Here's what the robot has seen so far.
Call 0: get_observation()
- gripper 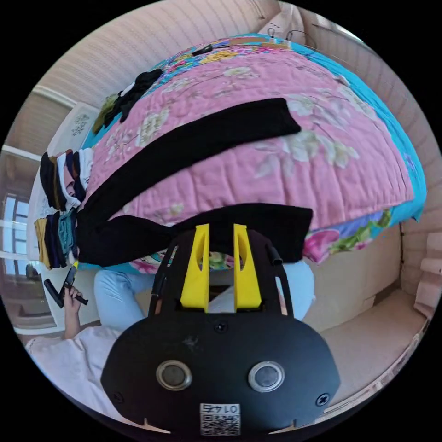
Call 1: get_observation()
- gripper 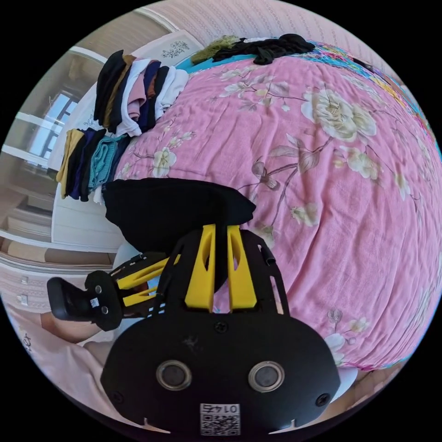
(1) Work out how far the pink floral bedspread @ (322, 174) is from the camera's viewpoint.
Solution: 0.131 meters
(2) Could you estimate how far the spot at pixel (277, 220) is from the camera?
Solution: 0.151 meters
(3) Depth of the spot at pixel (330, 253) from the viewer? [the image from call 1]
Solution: 0.116 meters
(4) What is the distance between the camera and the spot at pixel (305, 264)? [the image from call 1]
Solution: 0.128 meters
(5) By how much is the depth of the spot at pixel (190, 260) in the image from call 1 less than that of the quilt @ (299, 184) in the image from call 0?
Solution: 0.096 meters
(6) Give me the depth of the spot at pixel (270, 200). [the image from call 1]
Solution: 0.158 meters
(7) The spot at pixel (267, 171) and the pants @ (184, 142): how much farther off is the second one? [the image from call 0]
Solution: 0.041 meters
